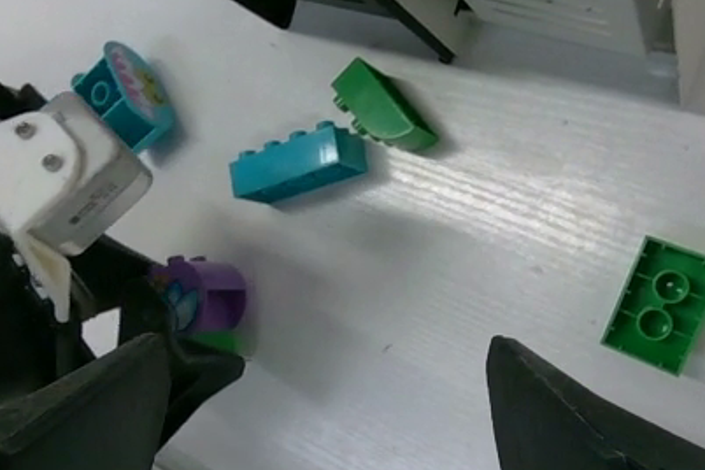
Q: Reading the scene left to right like a line of text, which comes first, the green square lego at 665,304 or the round teal lego at 128,99?
A: the round teal lego
Q: Which of the green square lego at 665,304 or the round teal lego at 128,99 survives longer if the picture is cropped upward from its bottom?
A: the round teal lego
Q: To hold on to the green square lego at 665,304 with a single half-width crop, which side should I cut away, left or right?
A: left
Q: With x increasing toward the image's left edge, which of the green sloped lego at 384,106 or the round teal lego at 128,99 has the larger x?
A: the round teal lego
Q: After applying np.flipud to the image, which would appear lower, the teal brick at 297,163 or the green square lego at 665,304?
A: the teal brick
